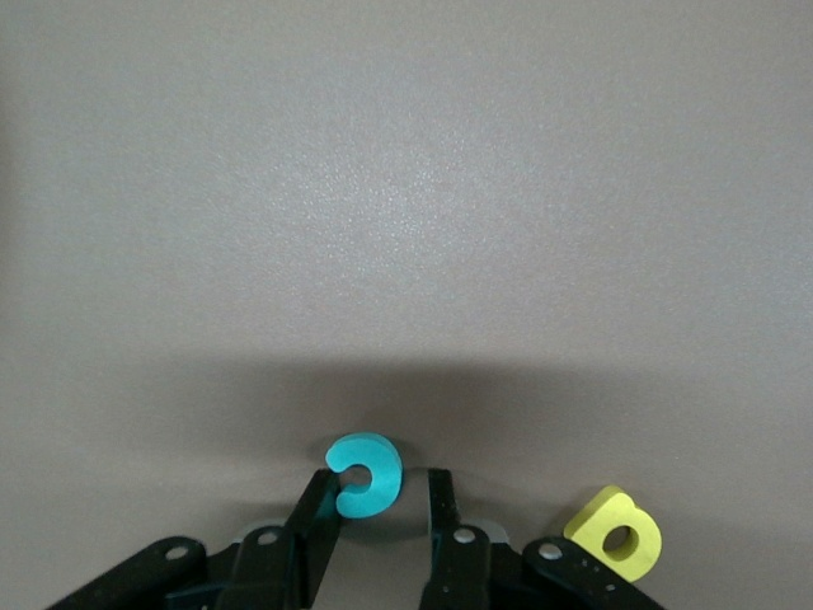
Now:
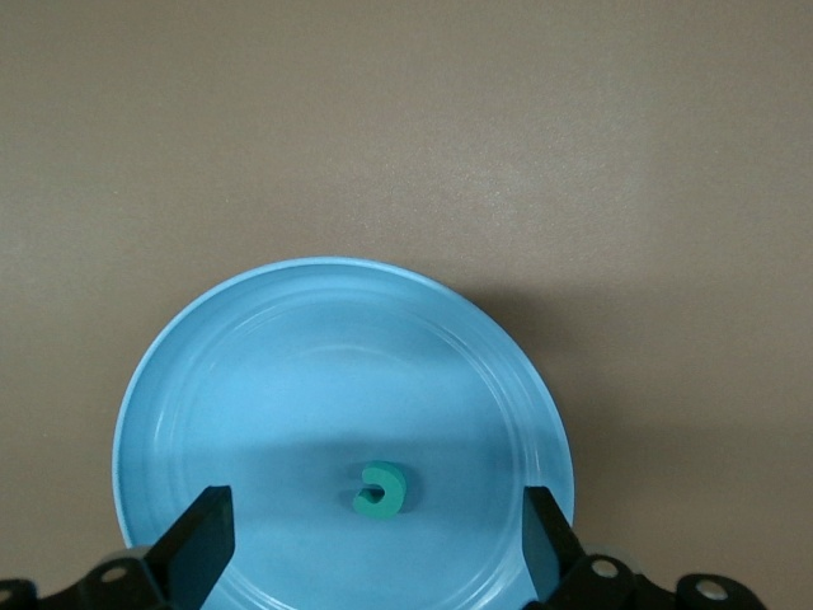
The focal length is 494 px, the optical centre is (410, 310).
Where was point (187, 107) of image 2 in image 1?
out of view
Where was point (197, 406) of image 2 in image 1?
out of view
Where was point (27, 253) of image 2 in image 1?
out of view
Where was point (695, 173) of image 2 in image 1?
out of view
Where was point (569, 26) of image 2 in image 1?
out of view
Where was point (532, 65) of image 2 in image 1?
out of view
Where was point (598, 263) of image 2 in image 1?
out of view
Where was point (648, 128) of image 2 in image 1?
out of view
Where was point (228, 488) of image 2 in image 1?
on the gripper
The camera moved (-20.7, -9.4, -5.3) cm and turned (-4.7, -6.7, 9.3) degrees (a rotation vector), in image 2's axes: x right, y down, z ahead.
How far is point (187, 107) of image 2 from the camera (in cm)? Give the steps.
Same point in image 1: out of view, so can't triangulate
Estimated depth ≈ 22.3 cm
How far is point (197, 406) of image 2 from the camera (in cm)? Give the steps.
Same point in image 1: out of view, so can't triangulate
Estimated depth ≈ 22.9 cm
